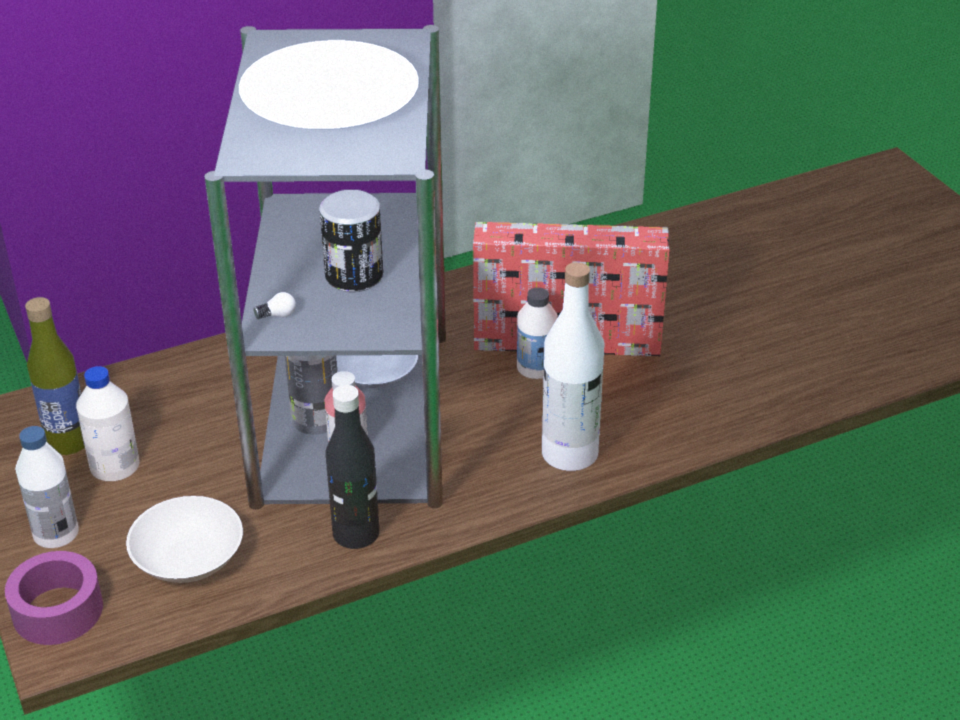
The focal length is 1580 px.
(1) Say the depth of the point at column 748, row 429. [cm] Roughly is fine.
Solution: Approximately 216 centimetres.
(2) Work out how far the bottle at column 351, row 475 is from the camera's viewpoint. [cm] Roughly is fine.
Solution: Somewhere near 191 centimetres.
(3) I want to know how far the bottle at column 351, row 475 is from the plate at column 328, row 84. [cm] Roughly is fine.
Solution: I'd say 47 centimetres.
